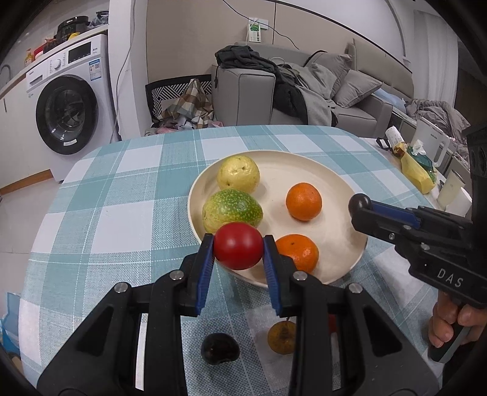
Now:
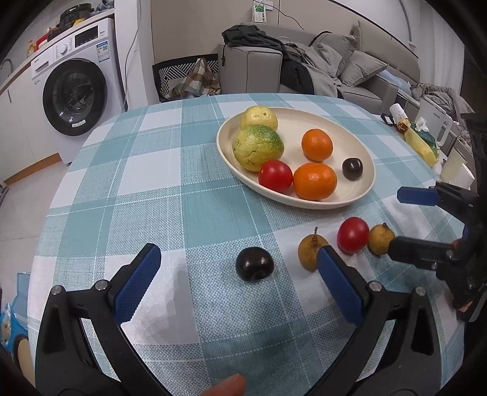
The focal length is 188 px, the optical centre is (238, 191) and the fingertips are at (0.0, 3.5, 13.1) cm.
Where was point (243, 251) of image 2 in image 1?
[208, 336]
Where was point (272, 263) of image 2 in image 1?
[238, 350]
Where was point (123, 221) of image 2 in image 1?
[96, 284]
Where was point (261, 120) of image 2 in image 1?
[239, 176]
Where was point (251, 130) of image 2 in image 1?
[221, 200]
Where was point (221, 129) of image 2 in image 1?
[196, 181]
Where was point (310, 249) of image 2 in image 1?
[278, 340]
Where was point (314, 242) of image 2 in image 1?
[284, 334]
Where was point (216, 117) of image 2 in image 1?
[196, 159]
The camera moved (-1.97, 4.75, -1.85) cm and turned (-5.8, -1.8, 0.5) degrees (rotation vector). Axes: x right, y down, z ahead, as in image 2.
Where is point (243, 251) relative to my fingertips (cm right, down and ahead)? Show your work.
Same point in image 1: (208, 336)
Lens distortion: too large to triangulate
Estimated depth ~ 12.3 cm
Right of the camera = (x - centre x) * depth / focal length = (243 - 238) * 12.3 / 188 = 0.3 cm
Down from the camera = (y - centre y) * depth / focal length = (251 - 191) * 12.3 / 188 = 3.9 cm
From the fingertips = (right, down, depth) - fingertips = (0.3, 3.9, 12.3) - (0.0, 3.5, 13.1) = (0.3, 0.4, -0.8) cm
Between the fingers? yes
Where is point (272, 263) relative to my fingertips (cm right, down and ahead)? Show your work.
Same point in image 1: (238, 350)
Lens distortion: too large to triangulate
Estimated depth ~ 11.8 cm
Right of the camera ~ 2.3 cm
Down from the camera ~ 4.8 cm
From the fingertips = (right, down, depth) - fingertips = (2.3, 4.8, 11.8) - (0.0, 3.5, 13.1) = (2.3, 1.3, -1.3) cm
Between the fingers? maybe
